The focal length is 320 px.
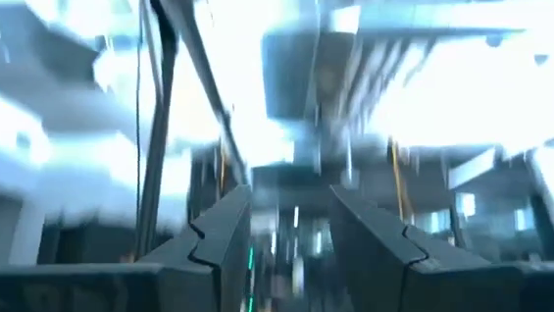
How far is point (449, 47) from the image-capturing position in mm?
2359

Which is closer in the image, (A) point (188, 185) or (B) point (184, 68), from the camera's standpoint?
(B) point (184, 68)

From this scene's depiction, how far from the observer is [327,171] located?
405.4cm

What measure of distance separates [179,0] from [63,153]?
2608mm

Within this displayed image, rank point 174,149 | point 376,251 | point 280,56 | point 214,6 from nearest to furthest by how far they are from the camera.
point 376,251, point 214,6, point 280,56, point 174,149

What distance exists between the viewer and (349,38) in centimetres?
224.2

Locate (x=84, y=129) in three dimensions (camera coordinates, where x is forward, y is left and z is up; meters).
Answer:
(2.889, 1.791, 0.251)

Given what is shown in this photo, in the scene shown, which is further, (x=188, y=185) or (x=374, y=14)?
(x=188, y=185)

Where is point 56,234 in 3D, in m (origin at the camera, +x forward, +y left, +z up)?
(3.432, 2.440, -0.873)

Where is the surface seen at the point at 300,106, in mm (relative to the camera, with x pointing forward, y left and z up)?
(2872, -207, 445)

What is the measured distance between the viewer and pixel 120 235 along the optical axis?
3516mm

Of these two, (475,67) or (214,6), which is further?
(475,67)

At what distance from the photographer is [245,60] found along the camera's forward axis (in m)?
2.318

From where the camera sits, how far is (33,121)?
2731 mm

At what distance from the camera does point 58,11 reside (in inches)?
74.39

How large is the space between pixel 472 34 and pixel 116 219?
12.465 ft

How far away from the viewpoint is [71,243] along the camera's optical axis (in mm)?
3416

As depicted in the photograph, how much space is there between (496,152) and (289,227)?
2545 millimetres

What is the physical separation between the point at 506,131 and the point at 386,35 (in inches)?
82.09

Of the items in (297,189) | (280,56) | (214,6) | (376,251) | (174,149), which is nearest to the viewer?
(376,251)

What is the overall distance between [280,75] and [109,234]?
2.626m

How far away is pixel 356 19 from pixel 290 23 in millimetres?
434

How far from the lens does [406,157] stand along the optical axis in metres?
3.937
